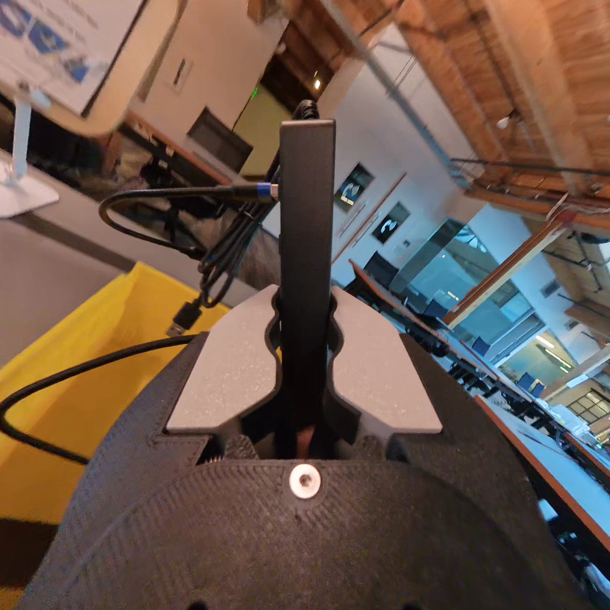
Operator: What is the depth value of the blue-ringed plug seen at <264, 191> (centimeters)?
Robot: 10.8 cm.
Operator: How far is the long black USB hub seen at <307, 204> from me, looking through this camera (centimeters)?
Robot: 9.9 cm.
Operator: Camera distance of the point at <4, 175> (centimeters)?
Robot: 38.7 cm.
